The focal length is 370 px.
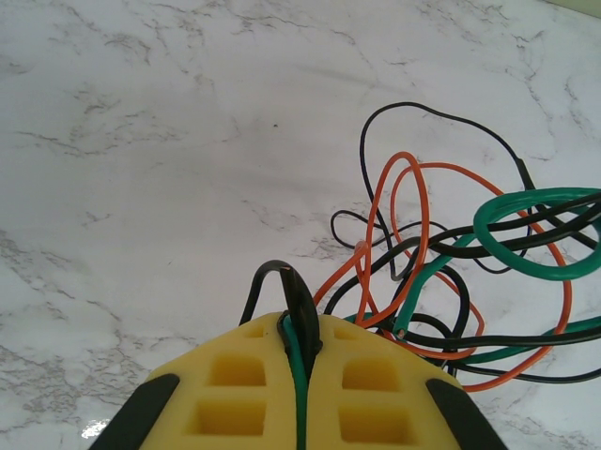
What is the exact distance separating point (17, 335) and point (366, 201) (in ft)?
0.676

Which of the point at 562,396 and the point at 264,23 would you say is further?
the point at 562,396

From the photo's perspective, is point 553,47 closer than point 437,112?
No

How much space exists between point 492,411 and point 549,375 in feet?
0.172

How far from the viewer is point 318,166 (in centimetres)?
22.9

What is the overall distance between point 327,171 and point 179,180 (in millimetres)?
89

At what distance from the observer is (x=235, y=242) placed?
214 millimetres

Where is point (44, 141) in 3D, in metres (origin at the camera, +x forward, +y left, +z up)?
(0.195, 0.137, 0.045)

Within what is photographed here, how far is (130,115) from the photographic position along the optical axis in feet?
0.676

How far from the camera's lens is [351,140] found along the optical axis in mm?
235

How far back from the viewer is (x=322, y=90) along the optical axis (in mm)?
234

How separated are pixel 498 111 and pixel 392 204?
0.113 metres

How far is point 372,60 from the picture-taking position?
244mm

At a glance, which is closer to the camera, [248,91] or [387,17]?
[248,91]

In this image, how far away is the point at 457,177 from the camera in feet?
0.824

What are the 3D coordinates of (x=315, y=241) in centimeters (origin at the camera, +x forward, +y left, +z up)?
(22.4, -1.0, -1.0)

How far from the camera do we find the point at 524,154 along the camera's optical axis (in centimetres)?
26.6
